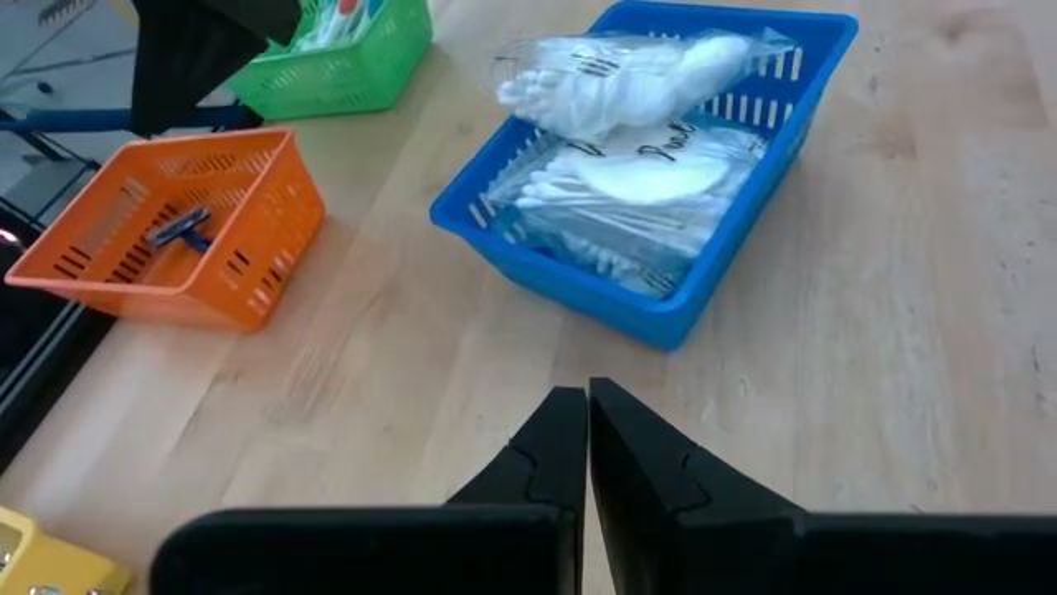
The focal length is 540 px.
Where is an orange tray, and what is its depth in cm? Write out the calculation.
Location: (236, 172)
Edge pixels: (68, 207), (313, 236)
Apparent size = sqrt((313 - 68)^2 + (236 - 207)^2) = 247 px
Actual size ≈ 15.1 cm
Distance from the camera = focal length * actual size / apparent size = 540 * 15.1 / 247 = 33.0 cm
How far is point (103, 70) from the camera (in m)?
3.266
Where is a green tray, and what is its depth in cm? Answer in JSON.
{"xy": [342, 80], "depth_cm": 35.9}
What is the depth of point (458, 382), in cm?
23.5
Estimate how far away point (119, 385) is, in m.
0.303
